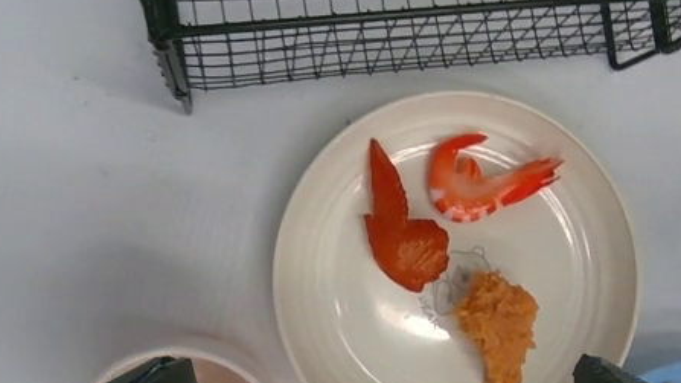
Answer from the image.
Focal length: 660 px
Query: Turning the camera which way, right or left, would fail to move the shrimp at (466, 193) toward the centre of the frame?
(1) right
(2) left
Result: (2) left
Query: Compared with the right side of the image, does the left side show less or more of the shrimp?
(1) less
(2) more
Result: (1) less
